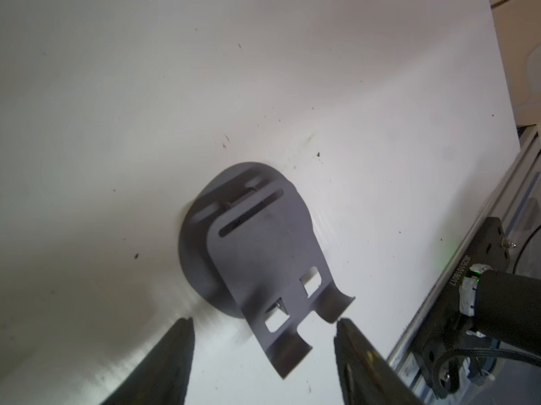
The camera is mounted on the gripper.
by how far is the phone stand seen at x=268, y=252 above or below the gripper axis in the wrist cam image
Roughly is fine.
Up: 0.01m

